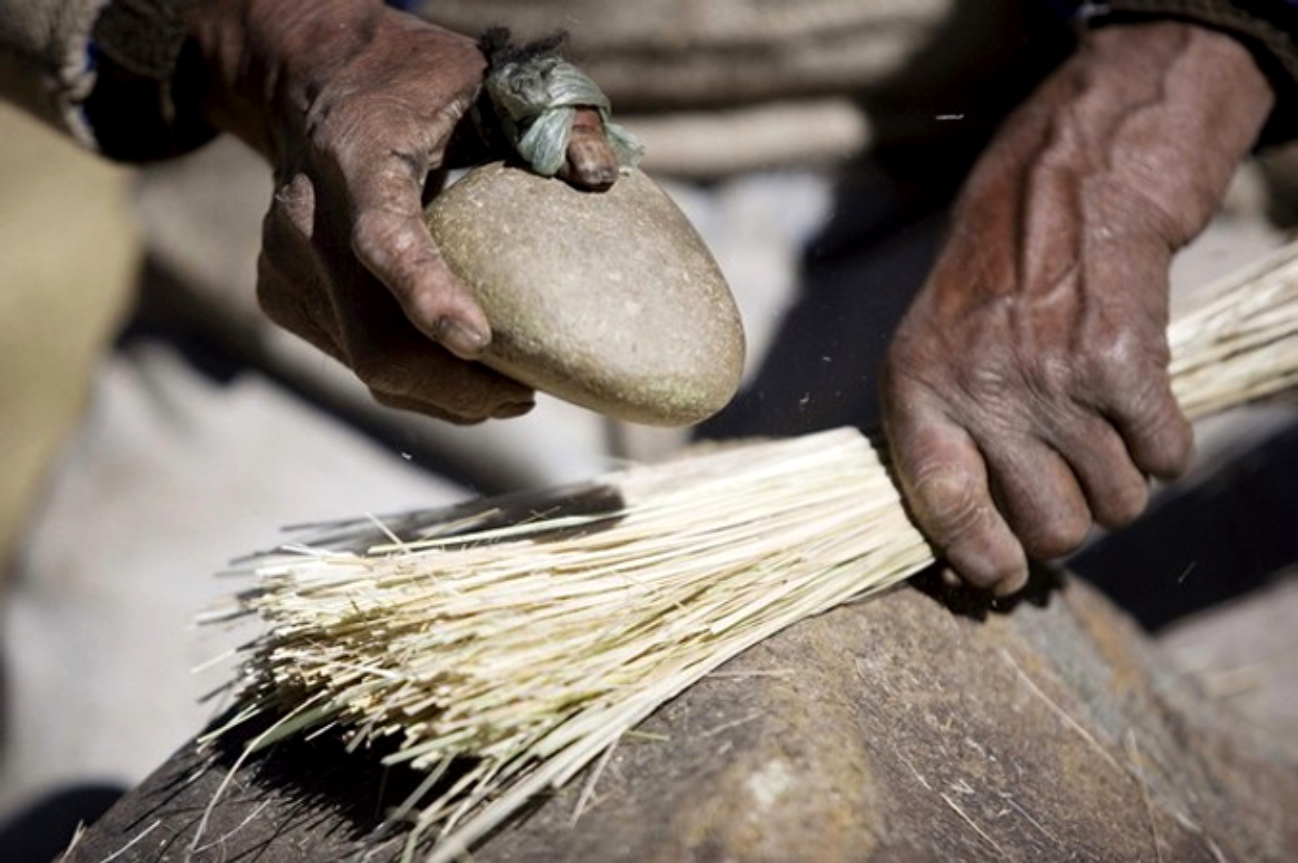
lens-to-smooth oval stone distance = 76.1 cm
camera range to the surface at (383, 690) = 75.1 cm
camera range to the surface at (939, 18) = 107.5 cm
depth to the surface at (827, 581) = 84.2 cm
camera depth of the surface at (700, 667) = 78.2 cm
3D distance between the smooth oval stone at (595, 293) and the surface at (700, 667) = 13.1 cm
